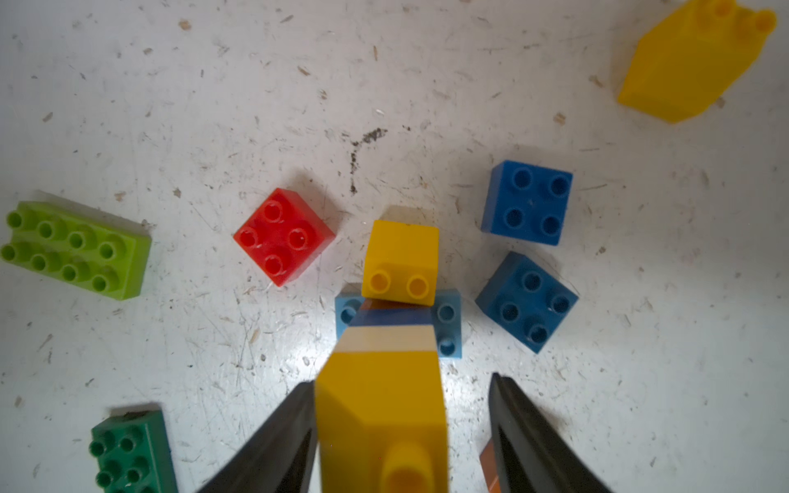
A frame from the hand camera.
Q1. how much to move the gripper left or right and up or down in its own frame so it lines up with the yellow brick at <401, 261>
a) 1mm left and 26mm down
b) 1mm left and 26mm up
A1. b

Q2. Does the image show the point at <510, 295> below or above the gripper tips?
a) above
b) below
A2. a

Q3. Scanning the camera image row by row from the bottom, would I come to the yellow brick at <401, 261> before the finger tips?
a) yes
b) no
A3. b

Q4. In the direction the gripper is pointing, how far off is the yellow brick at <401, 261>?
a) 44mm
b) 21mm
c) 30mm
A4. a

